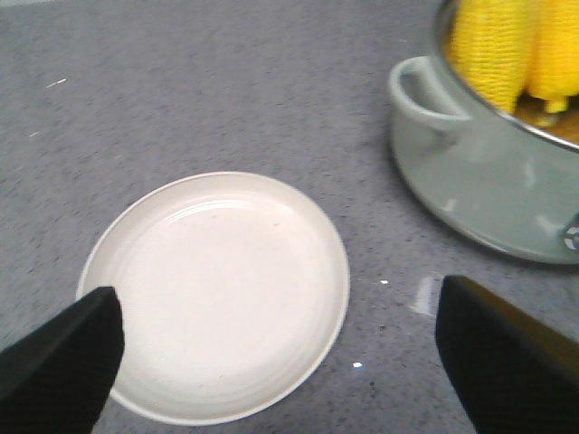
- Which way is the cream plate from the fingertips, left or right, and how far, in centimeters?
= 3.8 left
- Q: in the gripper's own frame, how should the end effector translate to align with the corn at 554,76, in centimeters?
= 22.6 right and 3.0 up
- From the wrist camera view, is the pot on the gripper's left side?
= no
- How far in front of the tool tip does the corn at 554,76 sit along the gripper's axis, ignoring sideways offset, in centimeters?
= 27.0
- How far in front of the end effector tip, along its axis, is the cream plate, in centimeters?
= 20.9
